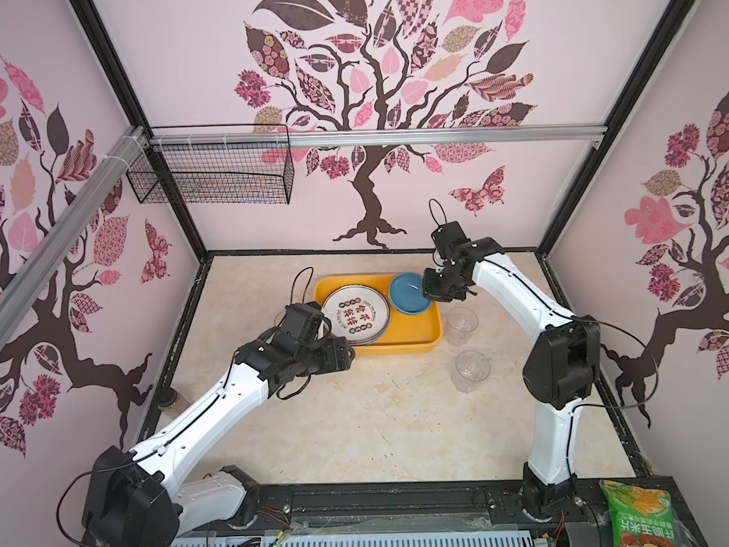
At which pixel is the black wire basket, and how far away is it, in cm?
(245, 173), 81.1 cm
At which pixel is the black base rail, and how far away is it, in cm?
(408, 508), 77.0 cm
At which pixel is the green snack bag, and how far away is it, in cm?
(642, 519), 70.4 cm
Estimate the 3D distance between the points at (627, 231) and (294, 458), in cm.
97.2
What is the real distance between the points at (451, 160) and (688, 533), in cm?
99.5
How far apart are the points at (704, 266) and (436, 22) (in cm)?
73.3
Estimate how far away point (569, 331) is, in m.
0.56
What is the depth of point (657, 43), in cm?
77.1
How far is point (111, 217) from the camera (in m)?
0.83
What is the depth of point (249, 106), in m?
0.90
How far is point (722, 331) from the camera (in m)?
0.67
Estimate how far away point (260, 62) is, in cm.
81.8
